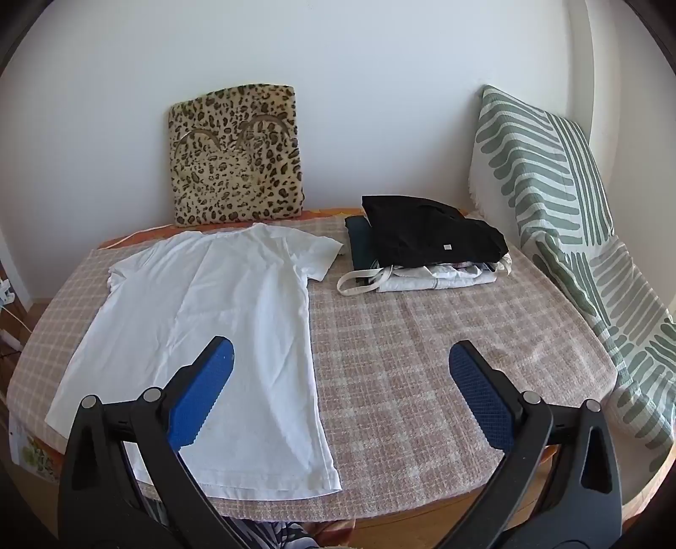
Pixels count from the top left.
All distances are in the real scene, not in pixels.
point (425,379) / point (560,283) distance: 43.3 cm.
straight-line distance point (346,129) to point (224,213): 39.8 cm.
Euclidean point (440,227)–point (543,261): 33.5 cm.
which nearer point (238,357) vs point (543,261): Point (238,357).
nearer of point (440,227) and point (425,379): Point (425,379).
